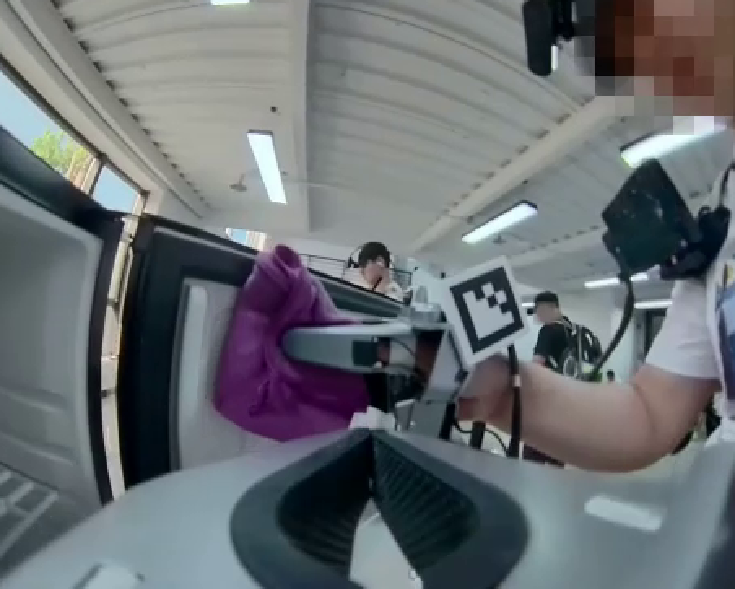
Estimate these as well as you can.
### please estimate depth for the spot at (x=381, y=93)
60.7 inches.

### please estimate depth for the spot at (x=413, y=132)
75.1 inches.

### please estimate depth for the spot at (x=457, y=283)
6.6 inches.

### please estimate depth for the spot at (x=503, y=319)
6.5 inches.

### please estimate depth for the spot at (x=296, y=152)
79.4 inches.

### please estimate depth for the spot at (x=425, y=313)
6.8 inches.

